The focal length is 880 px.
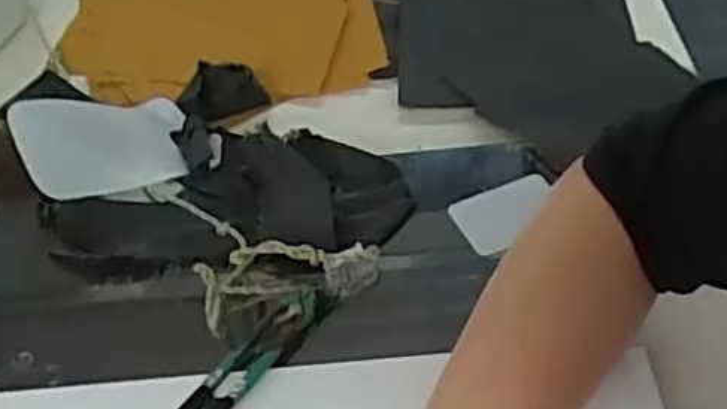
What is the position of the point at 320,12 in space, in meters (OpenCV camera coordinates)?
(-0.033, -0.152, 0.727)

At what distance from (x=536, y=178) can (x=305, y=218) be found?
0.447 ft

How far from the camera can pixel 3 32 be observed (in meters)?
0.675

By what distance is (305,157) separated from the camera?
0.512 m

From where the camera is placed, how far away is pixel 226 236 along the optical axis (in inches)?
18.61

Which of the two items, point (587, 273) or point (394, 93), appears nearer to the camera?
point (587, 273)

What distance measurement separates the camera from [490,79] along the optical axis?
0.589 m

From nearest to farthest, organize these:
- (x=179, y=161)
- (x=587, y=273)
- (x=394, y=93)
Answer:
(x=587, y=273) → (x=179, y=161) → (x=394, y=93)

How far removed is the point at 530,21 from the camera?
2.156 feet

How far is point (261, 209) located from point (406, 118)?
0.141m

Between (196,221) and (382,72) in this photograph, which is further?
(382,72)

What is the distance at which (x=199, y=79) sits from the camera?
1.859ft

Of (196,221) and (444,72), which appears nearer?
(196,221)

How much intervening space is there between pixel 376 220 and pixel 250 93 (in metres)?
0.139

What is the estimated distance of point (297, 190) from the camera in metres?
0.490

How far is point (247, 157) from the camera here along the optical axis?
0.512m

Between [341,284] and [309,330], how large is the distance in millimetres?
41

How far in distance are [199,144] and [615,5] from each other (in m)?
0.342

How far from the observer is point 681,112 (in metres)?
0.377

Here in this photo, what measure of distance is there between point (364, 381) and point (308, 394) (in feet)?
0.090

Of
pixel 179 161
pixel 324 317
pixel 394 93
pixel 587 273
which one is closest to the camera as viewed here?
pixel 587 273

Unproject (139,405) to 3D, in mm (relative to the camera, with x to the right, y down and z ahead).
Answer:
(-103, 94, 413)

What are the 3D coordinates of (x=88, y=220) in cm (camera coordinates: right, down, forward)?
(-14.5, 0.9, 48.5)
